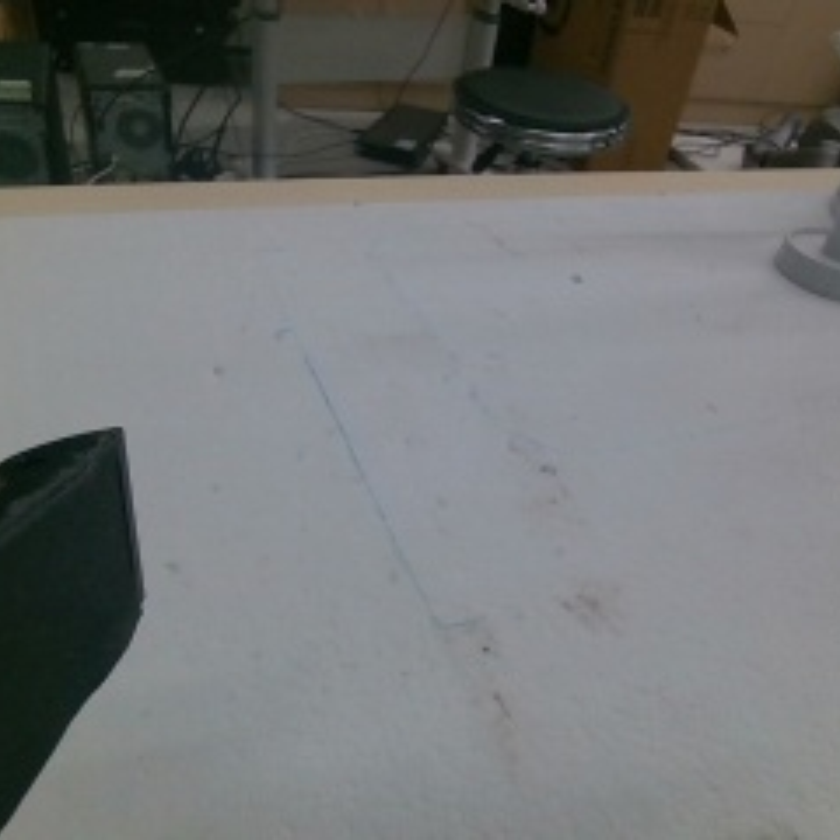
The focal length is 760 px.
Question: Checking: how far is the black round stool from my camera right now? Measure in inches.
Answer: Approximately 49.3 inches.

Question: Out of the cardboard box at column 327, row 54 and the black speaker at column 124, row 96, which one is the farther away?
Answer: The farther one is the cardboard box.

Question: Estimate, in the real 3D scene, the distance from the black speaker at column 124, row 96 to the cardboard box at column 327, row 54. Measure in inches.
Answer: Estimated: 36.4 inches.

